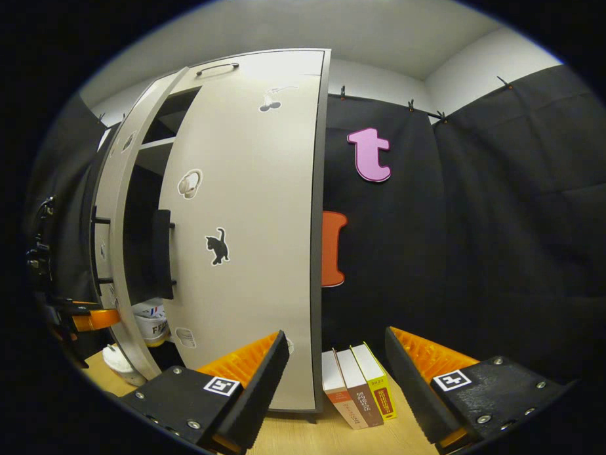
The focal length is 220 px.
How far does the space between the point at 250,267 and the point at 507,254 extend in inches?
30.71

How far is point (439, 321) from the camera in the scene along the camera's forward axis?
0.646 metres

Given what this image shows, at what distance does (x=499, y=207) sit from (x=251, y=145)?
2.641ft

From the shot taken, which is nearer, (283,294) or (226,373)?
(226,373)

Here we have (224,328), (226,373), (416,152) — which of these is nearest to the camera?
(226,373)

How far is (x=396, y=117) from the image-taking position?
31.22 inches

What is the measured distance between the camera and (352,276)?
2.282 ft

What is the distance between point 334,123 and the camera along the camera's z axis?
765 millimetres

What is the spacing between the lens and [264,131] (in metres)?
0.293

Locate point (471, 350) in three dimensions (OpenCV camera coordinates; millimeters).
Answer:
(626, 546, 459)

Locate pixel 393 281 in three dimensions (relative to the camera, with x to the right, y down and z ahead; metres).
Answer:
(0.326, 0.224, 0.686)

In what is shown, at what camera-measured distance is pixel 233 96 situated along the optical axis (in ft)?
0.987

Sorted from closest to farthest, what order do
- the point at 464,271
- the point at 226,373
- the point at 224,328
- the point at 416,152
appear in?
the point at 226,373 → the point at 224,328 → the point at 464,271 → the point at 416,152

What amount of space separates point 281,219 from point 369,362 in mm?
368

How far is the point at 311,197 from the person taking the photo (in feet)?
0.937

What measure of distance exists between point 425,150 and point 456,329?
2.912 feet

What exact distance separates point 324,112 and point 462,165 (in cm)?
73.5

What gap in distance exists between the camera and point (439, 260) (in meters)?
0.690

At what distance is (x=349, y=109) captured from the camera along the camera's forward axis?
0.784m

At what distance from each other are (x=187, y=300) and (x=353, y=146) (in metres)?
0.787

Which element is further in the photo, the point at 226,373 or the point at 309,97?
the point at 309,97

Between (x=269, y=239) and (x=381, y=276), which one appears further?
(x=381, y=276)

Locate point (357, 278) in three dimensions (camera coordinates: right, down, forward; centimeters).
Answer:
(19.0, 20.2, 69.4)
